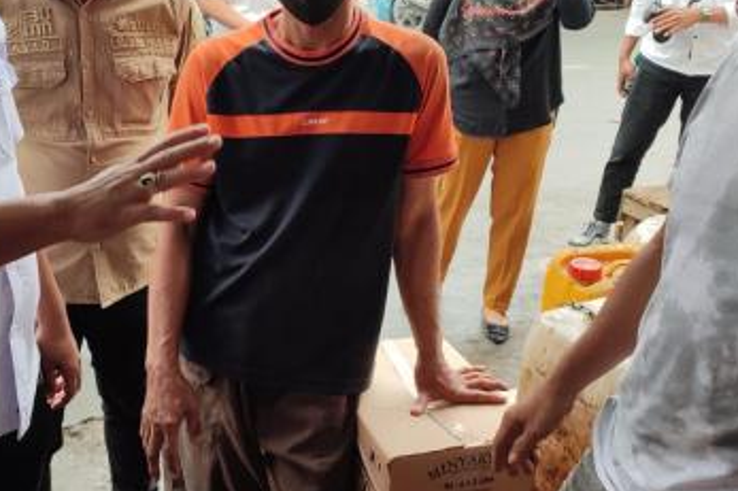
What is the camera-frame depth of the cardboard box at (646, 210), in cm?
313.0
